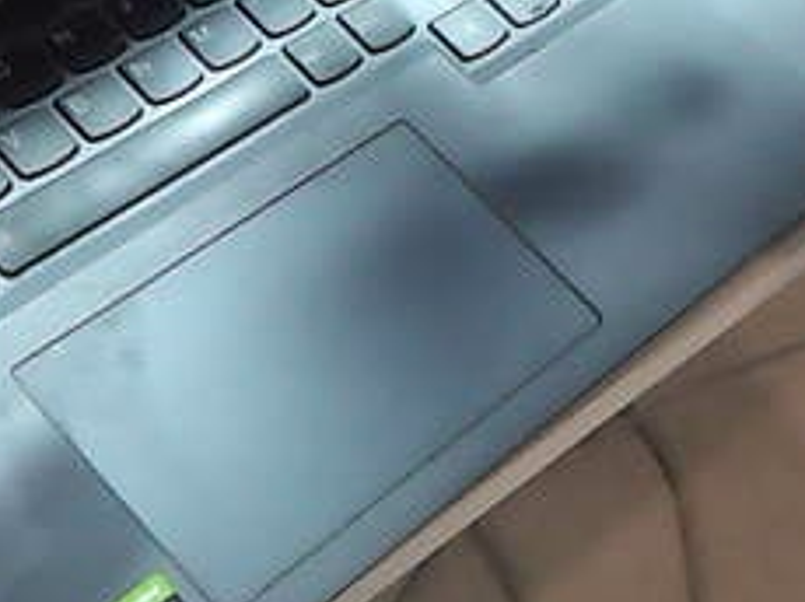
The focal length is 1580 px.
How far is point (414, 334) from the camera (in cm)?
38.0
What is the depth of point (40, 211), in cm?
37.3
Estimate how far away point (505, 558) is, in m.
1.24
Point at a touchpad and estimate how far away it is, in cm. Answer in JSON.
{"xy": [306, 362], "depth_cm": 37.0}
